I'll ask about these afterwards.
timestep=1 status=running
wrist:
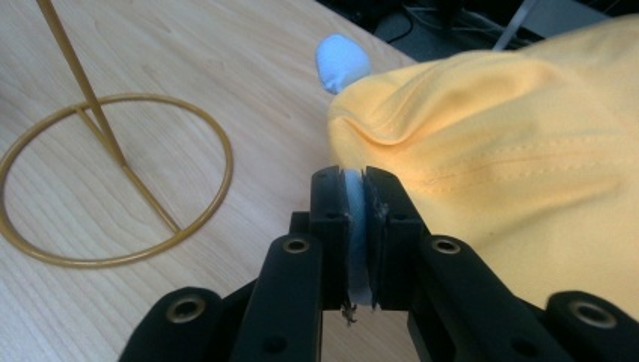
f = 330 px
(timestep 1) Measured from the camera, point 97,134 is 26 centimetres away.
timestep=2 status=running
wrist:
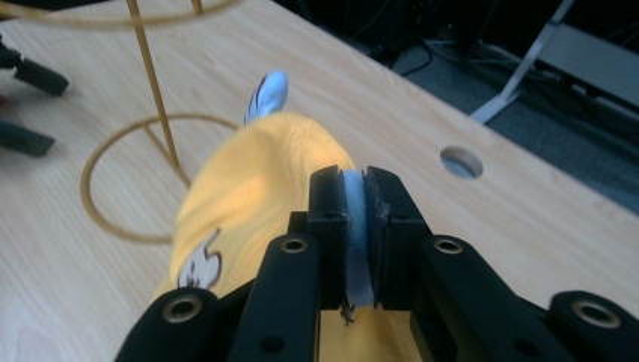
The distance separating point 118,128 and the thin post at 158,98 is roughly 12 centimetres.
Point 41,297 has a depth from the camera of 23 centimetres.
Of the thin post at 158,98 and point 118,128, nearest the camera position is the thin post at 158,98.
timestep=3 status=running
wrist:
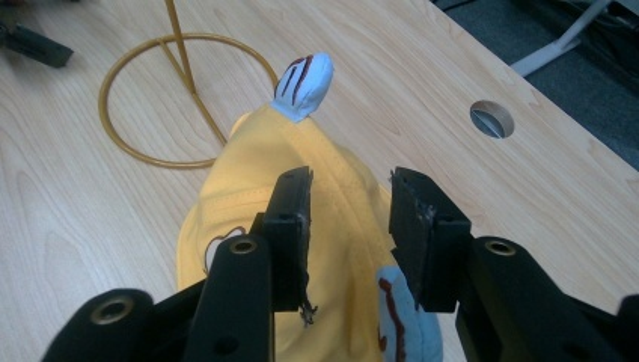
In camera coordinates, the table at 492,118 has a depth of 36 centimetres.
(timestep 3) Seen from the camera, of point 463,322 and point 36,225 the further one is point 36,225.
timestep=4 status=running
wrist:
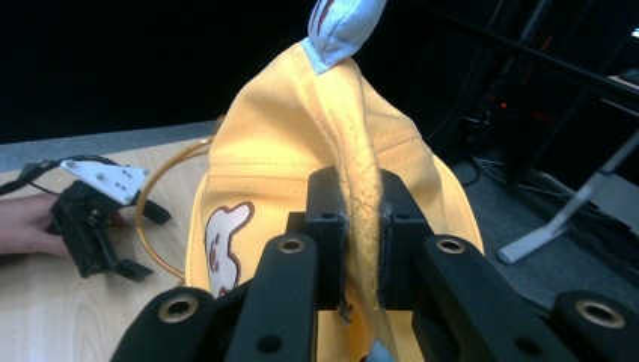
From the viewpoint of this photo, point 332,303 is 8 centimetres away.
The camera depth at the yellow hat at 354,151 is 9 centimetres.
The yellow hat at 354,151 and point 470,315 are 5 centimetres apart.
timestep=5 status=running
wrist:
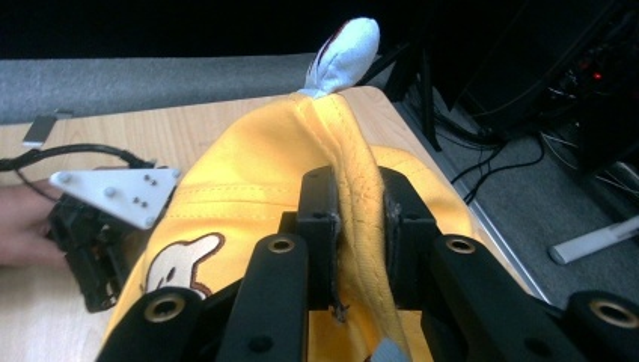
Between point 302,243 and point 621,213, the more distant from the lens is point 621,213.
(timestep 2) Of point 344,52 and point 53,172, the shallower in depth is point 53,172.
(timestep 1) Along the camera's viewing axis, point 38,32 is 32 centimetres out.
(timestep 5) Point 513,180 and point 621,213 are 51 centimetres apart.
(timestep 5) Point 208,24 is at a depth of 121 centimetres.
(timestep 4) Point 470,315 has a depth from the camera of 5 centimetres.
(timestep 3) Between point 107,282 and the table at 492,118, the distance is 39 centimetres.
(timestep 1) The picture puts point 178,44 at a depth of 35 centimetres.
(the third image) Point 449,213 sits 8 centimetres from the camera.
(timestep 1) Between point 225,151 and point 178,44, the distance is 16 centimetres.
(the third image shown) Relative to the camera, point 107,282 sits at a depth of 23 centimetres.
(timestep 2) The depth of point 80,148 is 32 centimetres.
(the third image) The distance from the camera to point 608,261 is 29 centimetres.
